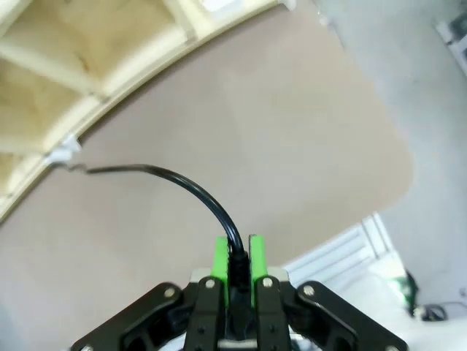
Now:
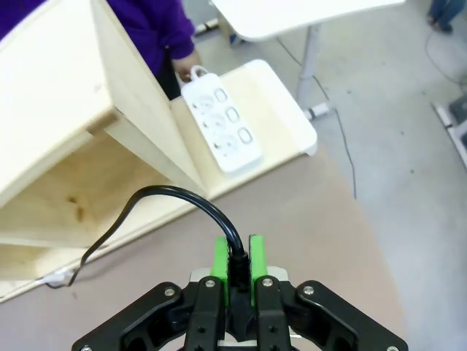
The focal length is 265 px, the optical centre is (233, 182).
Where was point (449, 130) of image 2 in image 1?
[450, 47]
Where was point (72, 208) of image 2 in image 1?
[80, 64]
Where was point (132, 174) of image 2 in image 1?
[132, 35]
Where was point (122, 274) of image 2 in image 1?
[125, 132]
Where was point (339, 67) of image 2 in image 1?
out of view
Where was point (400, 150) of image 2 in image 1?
[401, 60]
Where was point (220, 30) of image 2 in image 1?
out of view
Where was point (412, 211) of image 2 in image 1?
[419, 118]
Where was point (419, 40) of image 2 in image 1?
out of view
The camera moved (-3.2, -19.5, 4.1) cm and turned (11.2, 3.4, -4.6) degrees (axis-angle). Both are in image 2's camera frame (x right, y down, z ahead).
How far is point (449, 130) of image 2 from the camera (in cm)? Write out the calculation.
In image 1: (450, 47)
Lens distortion: too large to triangulate
Depth by eye ≈ 132.3 cm
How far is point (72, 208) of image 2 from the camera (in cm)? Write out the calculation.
In image 1: (80, 64)
Lens distortion: too large to triangulate
Depth by eye ≈ 35.7 cm
